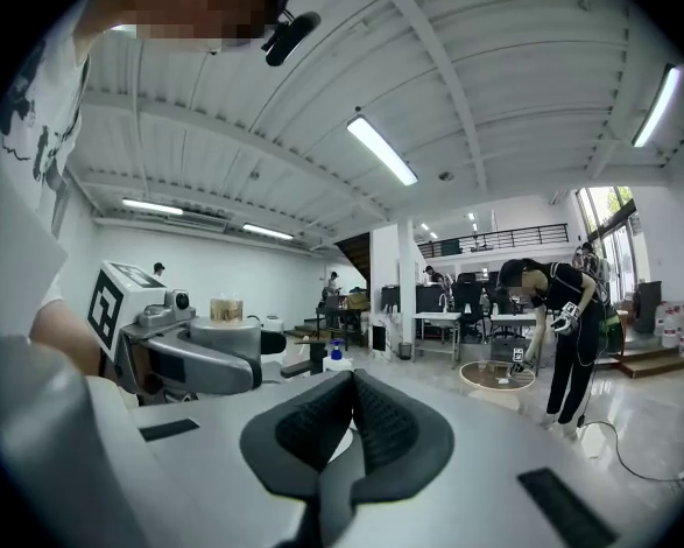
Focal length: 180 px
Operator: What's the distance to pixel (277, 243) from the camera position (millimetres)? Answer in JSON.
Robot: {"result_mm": 5202}
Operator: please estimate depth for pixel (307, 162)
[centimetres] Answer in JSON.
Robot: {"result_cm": 229.1}
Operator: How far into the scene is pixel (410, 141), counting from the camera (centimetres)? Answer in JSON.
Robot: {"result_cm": 187.6}
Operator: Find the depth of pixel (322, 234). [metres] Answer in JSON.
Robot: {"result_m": 4.696}
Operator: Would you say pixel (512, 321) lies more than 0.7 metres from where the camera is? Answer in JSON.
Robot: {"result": true}
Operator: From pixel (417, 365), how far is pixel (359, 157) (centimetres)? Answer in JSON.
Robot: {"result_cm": 337.4}
